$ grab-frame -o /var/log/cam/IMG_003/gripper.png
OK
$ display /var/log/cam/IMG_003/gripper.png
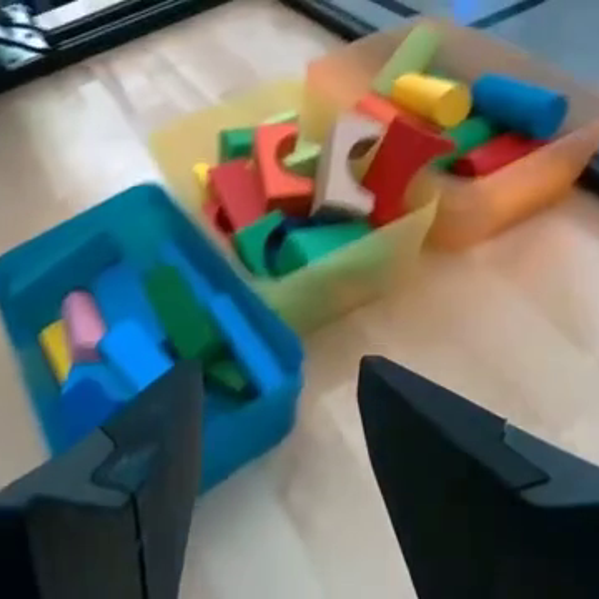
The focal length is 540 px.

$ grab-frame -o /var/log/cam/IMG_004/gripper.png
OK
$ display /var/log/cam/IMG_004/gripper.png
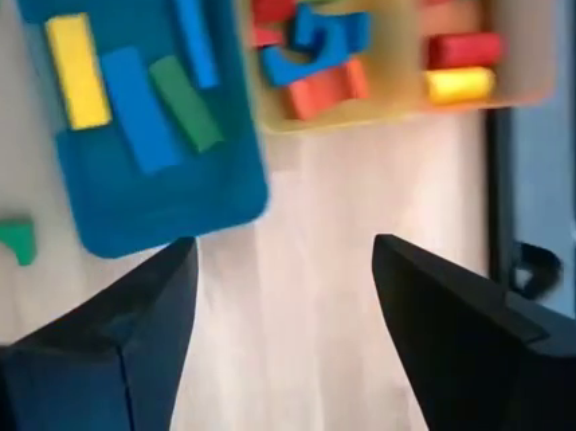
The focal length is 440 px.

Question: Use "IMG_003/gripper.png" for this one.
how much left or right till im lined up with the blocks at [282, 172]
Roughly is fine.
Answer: right by 3cm

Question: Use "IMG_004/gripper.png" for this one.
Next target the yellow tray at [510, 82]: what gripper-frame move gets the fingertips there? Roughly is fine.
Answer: right by 23cm, up by 1cm, forward by 30cm

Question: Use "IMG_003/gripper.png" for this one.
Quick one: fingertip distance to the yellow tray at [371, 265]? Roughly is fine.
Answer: 22cm

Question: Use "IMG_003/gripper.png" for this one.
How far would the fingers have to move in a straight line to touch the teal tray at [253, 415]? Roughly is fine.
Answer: 15cm

